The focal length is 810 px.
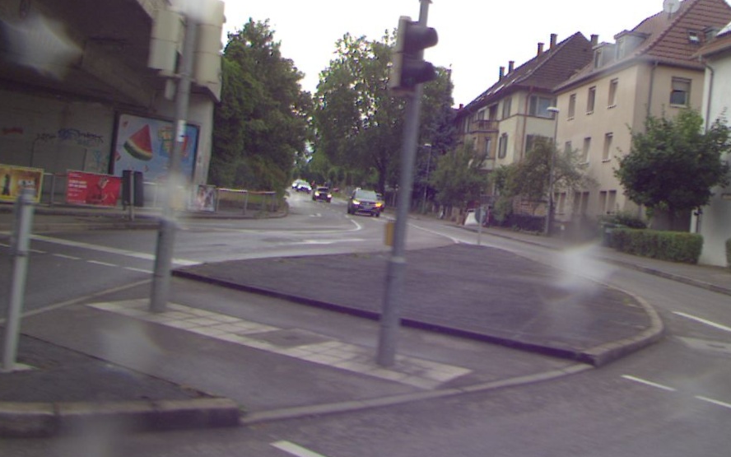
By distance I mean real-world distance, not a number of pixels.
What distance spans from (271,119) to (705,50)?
23136 mm

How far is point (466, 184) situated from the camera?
6119 cm

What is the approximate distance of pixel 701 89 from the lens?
40234mm

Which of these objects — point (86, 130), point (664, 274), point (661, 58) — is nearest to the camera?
point (664, 274)

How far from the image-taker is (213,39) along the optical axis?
808 centimetres

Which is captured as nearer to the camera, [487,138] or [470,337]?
[470,337]

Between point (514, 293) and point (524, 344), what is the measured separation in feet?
13.4

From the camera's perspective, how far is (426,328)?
338 inches

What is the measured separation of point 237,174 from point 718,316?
106ft

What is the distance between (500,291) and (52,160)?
82.7 feet

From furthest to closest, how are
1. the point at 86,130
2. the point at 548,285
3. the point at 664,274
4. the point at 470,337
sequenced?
the point at 86,130, the point at 664,274, the point at 548,285, the point at 470,337

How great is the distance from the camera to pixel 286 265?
40.2 ft

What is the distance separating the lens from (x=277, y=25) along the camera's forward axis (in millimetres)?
47679

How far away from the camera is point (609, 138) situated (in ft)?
143

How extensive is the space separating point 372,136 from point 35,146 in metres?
49.6

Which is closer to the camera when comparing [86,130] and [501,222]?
[86,130]

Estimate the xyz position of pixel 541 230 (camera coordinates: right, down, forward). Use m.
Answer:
(9.01, 0.09, 40.99)

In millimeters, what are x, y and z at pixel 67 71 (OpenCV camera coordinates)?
(-8897, -4583, 25054)

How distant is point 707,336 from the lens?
36.2 ft

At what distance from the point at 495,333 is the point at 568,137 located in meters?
42.9

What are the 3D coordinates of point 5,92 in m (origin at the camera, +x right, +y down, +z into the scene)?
(-13.39, -4.94, 31.30)

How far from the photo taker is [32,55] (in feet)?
73.8

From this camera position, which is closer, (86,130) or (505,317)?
(505,317)
